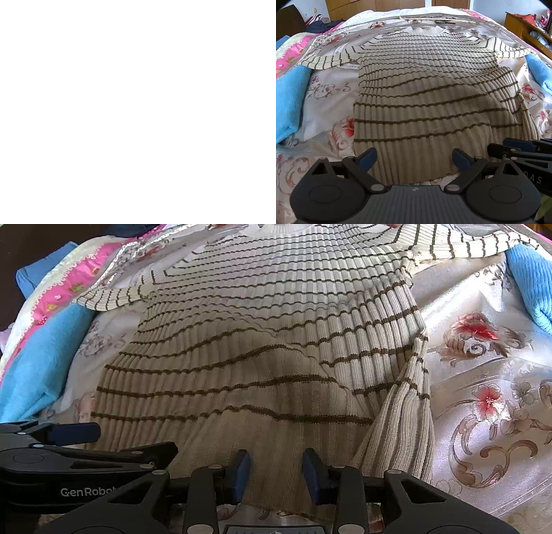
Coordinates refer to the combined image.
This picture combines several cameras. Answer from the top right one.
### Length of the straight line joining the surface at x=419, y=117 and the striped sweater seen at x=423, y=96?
~4.3 centimetres

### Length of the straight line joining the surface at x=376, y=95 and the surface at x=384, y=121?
~6.1 centimetres

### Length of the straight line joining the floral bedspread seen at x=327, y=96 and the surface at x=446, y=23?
~69.2 centimetres

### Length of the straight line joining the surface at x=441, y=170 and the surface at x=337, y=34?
~88.5 centimetres

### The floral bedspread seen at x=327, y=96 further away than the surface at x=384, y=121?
yes

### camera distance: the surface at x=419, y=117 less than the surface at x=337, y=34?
yes

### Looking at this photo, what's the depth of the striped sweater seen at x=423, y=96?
~21.6 centimetres

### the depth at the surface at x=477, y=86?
~22.9 centimetres

